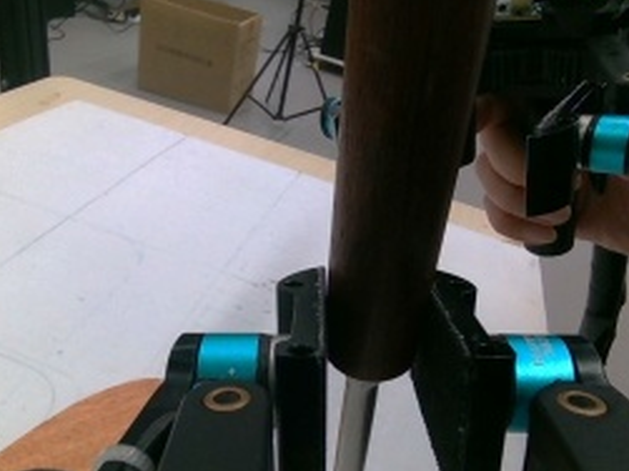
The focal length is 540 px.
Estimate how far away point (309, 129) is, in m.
2.263
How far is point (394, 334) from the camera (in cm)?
9.4
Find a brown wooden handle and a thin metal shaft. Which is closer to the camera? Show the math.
Brown wooden handle: pixel (417, 28), depth ~ 6.8 cm
Thin metal shaft: pixel (359, 392), depth ~ 10.6 cm
Compare the depths: 6.8 < 10.6
Closer: brown wooden handle
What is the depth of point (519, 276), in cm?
48.6
